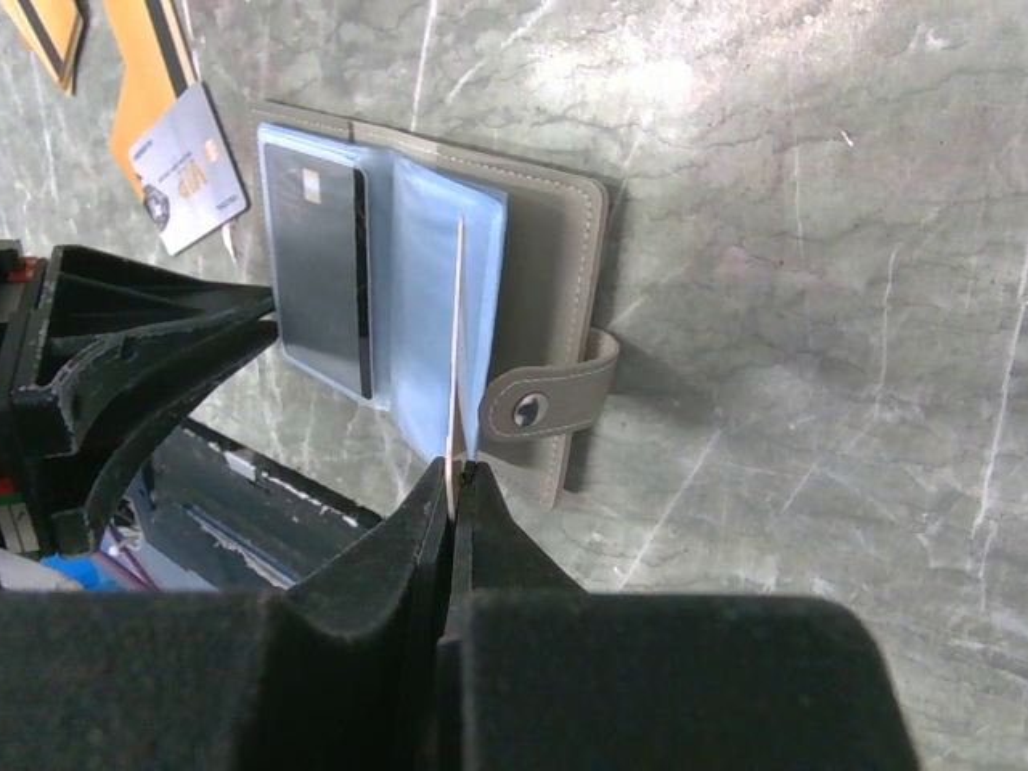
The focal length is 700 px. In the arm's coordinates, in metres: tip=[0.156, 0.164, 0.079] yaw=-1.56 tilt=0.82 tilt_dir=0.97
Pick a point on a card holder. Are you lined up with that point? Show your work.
Card holder: at (538, 394)
Where the gripper would land if lowered vertically: (628, 372)
Gap right in the image: about -0.007 m
Gap up in the image: about 0.002 m
Image right, in the arm's axes = (cos(yaw), sin(yaw)) = (cos(-1.56), sin(-1.56)) = (0.011, -1.000)
Image up, in the arm's axes = (-sin(yaw), cos(yaw)) = (1.000, 0.011)
Move = gap right * image right + gap up * image up = -0.007 * (0.011, -1.000) + 0.002 * (1.000, 0.011) = (0.002, 0.007) m
Goal = tip + move = (0.156, 0.164) + (0.002, 0.007) = (0.158, 0.171) m
Length of the move = sqrt(0.002^2 + 0.007^2) = 0.007 m
Lined up (within 0.02 m)? 0.007 < 0.02, so yes
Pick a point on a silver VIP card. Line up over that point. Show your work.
Silver VIP card: at (179, 153)
Where the gripper would land if lowered vertically: (628, 372)
Gap right in the image: about -0.230 m
Gap up in the image: about 0.041 m
Image right, in the arm's axes = (cos(yaw), sin(yaw)) = (cos(-1.56), sin(-1.56)) = (0.011, -1.000)
Image up, in the arm's axes = (-sin(yaw), cos(yaw)) = (1.000, 0.011)
Move = gap right * image right + gap up * image up = -0.230 * (0.011, -1.000) + 0.041 * (1.000, 0.011) = (0.038, 0.230) m
Goal = tip + move = (0.156, 0.164) + (0.038, 0.230) = (0.194, 0.394) m
Length of the move = sqrt(0.038^2 + 0.230^2) = 0.233 m
Lined up before the move (within 0.02 m)? 0.233 >= 0.02, so no
